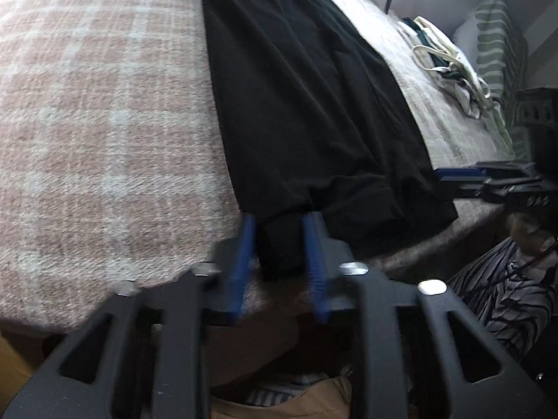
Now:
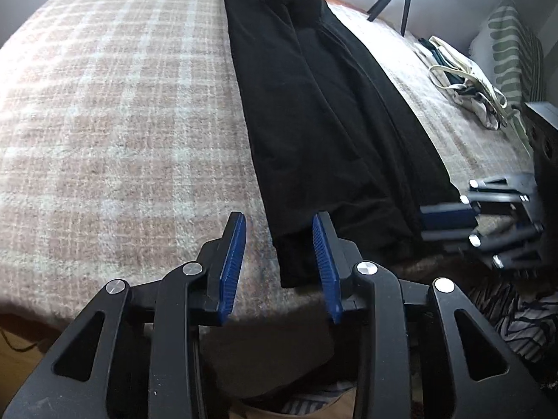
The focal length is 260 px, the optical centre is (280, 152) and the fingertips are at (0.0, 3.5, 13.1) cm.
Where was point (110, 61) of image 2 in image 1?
[61, 14]
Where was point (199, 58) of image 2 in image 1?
[159, 10]
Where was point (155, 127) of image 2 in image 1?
[94, 85]
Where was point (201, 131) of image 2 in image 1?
[146, 90]
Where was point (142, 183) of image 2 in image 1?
[71, 152]
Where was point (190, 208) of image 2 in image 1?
[122, 184]
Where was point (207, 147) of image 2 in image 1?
[150, 109]
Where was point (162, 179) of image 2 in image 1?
[93, 147]
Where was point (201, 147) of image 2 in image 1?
[144, 109]
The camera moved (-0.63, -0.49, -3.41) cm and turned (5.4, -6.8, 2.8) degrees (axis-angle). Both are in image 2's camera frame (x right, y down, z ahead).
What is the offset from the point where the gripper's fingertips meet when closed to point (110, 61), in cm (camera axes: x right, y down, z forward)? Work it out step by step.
Same point in image 1: (61, 14)
Lens distortion: too large to triangulate
Depth by eye ≈ 19.5 cm
Right of the camera ≈ -15.9 cm
Down from the camera ≈ -8.5 cm
From the fingertips = (right, down, depth) - fingertips = (-15.9, -8.5, 19.5) - (0.0, 3.5, 13.1) = (-15.9, -12.0, 6.4) cm
Between the fingers? no
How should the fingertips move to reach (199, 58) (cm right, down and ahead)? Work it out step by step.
Same point in image 1: (159, 10)
Lens distortion: too large to triangulate
Depth by eye ≈ 23.2 cm
Right of the camera ≈ -7.8 cm
Down from the camera ≈ -9.2 cm
From the fingertips = (right, down, depth) - fingertips = (-7.8, -9.2, 23.2) - (0.0, 3.5, 13.1) = (-7.8, -12.7, 10.1) cm
Between the fingers? no
